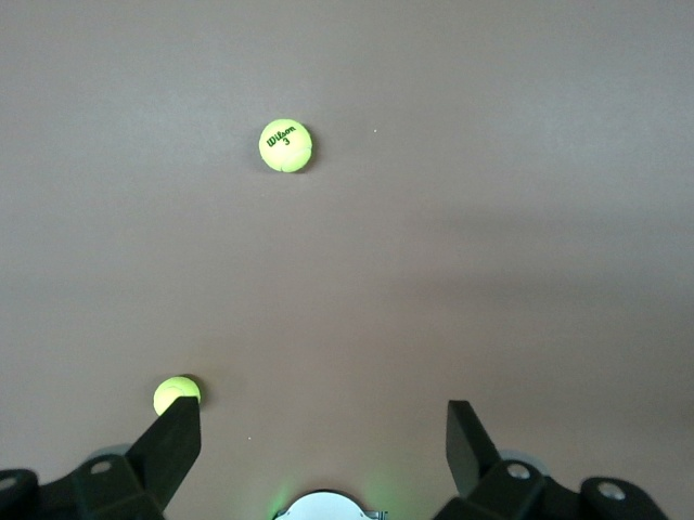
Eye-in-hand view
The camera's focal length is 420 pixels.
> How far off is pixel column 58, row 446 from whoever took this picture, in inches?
28 in
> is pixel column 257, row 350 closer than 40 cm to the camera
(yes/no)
No
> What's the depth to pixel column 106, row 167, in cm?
60 cm
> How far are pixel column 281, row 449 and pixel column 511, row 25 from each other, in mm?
728 mm
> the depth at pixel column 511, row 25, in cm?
55 cm
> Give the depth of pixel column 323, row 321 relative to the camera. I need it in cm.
65 cm
